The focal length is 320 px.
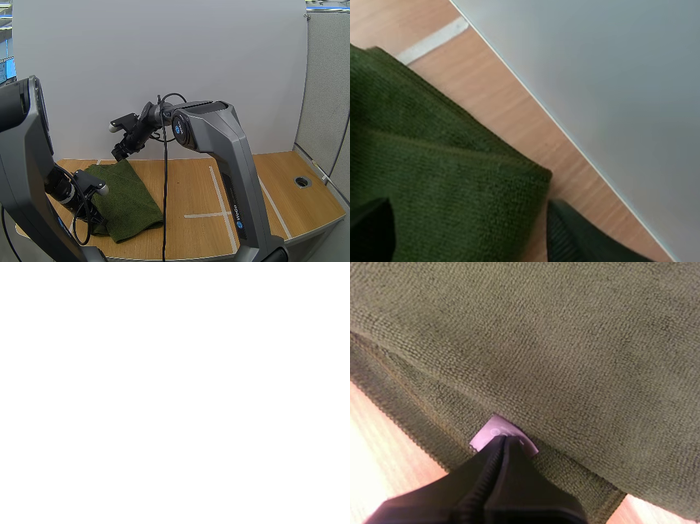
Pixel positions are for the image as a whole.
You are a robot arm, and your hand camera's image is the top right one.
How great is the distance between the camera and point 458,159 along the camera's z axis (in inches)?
6.75

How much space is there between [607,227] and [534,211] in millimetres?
39

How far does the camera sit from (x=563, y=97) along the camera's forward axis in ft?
0.569

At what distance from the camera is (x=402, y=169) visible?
0.559 ft

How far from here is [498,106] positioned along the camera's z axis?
0.639ft

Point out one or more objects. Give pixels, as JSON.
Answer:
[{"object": "wall", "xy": [634, 50]}]

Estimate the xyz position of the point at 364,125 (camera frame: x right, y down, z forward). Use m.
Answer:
(-0.096, -0.003, 0.184)

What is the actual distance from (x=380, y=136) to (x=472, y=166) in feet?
0.192

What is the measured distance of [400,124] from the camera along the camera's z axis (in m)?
0.187

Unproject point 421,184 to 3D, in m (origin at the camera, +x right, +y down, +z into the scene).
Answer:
(-0.056, 0.029, 0.168)

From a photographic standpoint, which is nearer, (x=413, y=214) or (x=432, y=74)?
(x=413, y=214)

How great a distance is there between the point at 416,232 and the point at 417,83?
90 millimetres

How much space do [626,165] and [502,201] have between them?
64 millimetres

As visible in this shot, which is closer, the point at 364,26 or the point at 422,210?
the point at 422,210

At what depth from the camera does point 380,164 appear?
17.2 centimetres

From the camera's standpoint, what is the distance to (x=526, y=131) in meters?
0.188

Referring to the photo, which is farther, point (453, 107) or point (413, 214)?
point (453, 107)

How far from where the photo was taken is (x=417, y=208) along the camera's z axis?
0.539 feet
